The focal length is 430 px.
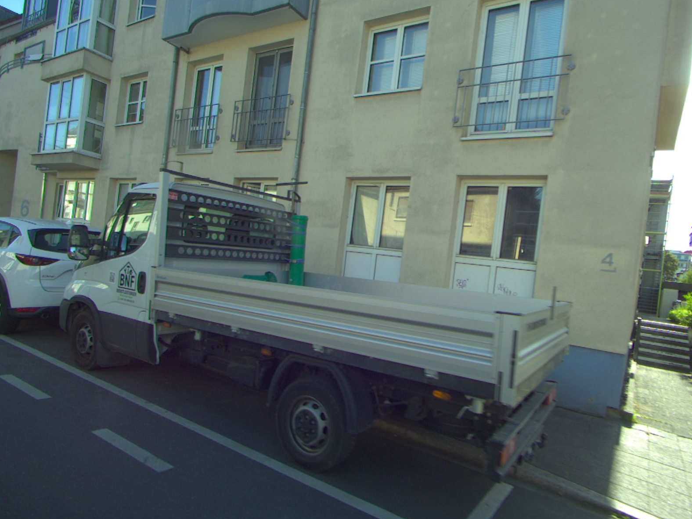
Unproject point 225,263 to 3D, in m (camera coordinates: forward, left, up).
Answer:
(5.22, 1.41, -0.05)

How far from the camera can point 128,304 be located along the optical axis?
4.75m

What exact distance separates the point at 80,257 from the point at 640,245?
6.65 metres

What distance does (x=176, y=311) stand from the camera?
4.12 meters

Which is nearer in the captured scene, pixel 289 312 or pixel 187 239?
pixel 289 312

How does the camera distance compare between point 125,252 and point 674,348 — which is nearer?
point 125,252

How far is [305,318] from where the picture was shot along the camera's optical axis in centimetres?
321

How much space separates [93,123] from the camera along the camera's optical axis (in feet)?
42.3

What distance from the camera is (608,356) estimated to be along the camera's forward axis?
5271 millimetres

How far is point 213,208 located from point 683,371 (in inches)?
409

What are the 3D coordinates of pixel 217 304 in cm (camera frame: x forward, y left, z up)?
(377, 110, -37)

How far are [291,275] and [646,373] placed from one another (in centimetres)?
759

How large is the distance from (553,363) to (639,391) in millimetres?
4685

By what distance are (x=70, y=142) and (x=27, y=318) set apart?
830cm

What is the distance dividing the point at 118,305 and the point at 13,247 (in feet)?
9.54

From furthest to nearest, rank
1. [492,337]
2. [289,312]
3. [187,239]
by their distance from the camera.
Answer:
[187,239], [289,312], [492,337]

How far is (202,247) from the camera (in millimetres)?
4828

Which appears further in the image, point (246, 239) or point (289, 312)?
point (246, 239)

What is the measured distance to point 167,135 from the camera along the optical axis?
433 inches

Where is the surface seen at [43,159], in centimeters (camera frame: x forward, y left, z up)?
(1341, 883, 280)

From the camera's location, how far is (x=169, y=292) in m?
4.26

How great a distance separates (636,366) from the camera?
8668 millimetres

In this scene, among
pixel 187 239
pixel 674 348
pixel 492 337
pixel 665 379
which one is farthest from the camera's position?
pixel 674 348
